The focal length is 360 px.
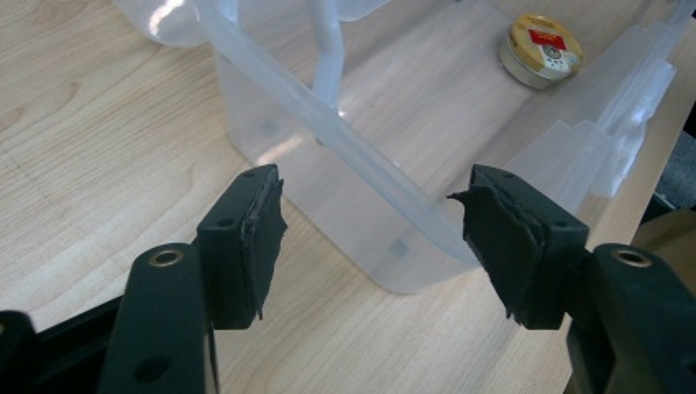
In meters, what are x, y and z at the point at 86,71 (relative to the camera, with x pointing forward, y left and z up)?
(0.237, 0.176, 0.085)

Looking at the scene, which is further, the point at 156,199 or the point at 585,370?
the point at 156,199

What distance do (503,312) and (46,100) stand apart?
31.9cm

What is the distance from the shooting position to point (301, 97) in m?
0.138

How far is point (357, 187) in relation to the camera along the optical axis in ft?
0.561

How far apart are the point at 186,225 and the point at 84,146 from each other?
3.22 inches

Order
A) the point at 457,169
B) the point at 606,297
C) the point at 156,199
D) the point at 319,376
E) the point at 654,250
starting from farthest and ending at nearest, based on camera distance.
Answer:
the point at 654,250, the point at 457,169, the point at 156,199, the point at 319,376, the point at 606,297

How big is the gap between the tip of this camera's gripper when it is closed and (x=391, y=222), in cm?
6.4

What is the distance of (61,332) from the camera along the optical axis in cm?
6.2

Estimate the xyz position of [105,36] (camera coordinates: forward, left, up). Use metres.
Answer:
(0.252, 0.173, 0.114)

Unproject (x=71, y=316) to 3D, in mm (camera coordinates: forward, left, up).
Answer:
(178, 140, -60)

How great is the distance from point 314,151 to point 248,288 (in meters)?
0.107

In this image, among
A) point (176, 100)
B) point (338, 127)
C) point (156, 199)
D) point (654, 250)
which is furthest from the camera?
point (654, 250)

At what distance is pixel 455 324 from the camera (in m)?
0.216

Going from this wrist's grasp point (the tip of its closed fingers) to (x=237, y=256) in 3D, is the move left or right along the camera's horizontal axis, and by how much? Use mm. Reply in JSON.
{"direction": "left", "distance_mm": 28}

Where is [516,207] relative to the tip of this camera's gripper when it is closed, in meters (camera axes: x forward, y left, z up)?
(-0.024, -0.035, -0.007)

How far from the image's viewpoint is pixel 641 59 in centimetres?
20.4

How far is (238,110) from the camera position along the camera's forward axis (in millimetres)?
200

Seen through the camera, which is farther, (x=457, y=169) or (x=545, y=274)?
(x=457, y=169)

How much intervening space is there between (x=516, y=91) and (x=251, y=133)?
9.40 inches

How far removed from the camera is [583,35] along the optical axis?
37.5 cm

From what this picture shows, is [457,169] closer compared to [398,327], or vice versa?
[398,327]

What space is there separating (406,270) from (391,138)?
11.3 cm

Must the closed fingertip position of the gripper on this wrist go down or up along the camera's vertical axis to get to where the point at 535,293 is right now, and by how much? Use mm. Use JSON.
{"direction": "down", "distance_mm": 26}

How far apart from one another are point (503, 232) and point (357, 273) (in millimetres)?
139

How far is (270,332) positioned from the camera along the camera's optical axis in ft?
0.634

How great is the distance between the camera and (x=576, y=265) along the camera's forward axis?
0.075 meters
